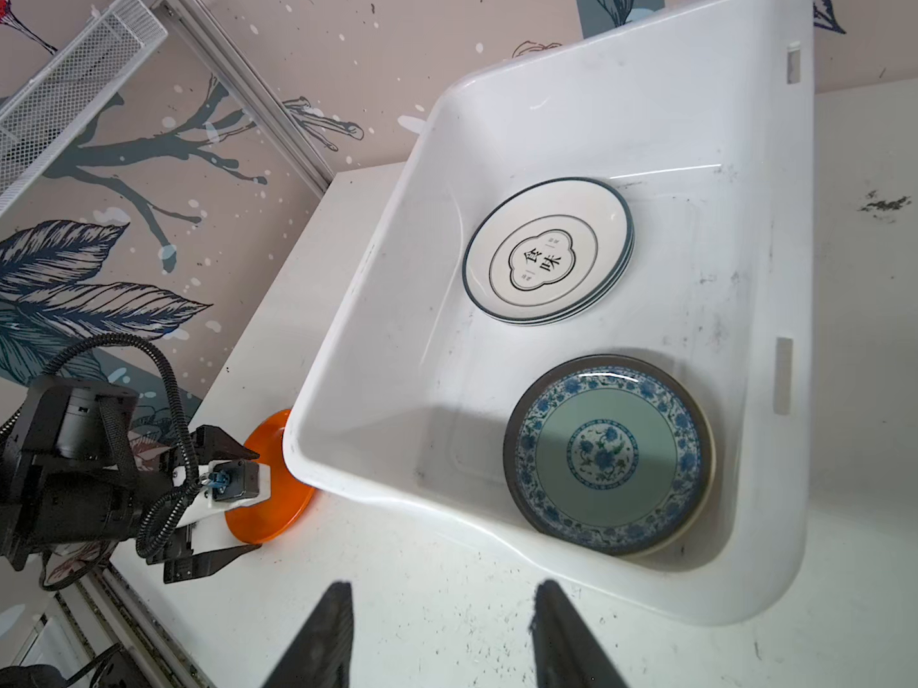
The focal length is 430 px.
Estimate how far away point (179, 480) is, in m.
0.416
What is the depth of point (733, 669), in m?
0.264
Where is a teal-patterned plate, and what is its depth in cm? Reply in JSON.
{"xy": [609, 442], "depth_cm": 34.7}
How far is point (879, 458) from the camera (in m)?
0.278
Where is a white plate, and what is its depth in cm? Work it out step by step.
Position in the image: (549, 246)
Endpoints: (466, 290), (628, 212)
Span in the image = √((628 − 466)² + (290 − 212)²) = 180 px
Physical span ≈ 17.9 cm
Distance from the camera = focal length × physical span ÷ span in the image = 430 × 17.9 ÷ 180 = 42.8 cm
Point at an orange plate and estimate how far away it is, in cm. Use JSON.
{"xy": [258, 522], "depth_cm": 48.3}
